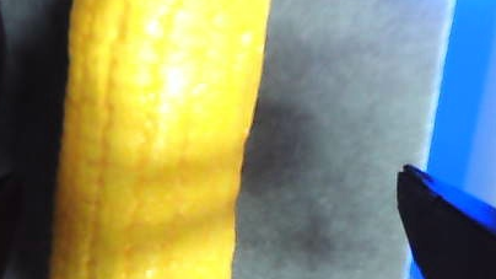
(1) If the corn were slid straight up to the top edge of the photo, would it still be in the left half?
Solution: yes
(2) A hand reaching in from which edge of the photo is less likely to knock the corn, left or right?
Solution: right
